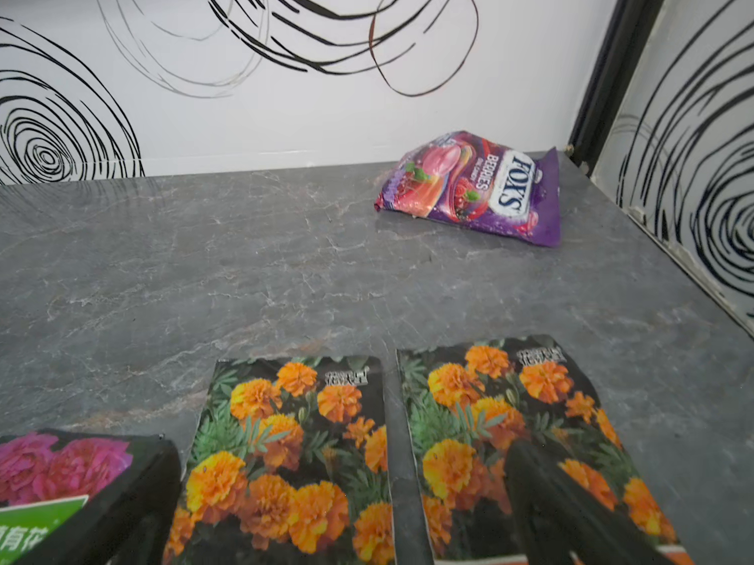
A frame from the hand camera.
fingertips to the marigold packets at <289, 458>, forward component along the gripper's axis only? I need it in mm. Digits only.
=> 57
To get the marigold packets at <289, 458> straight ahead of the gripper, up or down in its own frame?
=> down
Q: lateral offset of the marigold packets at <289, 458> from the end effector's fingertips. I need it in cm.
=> 3.1 to the left
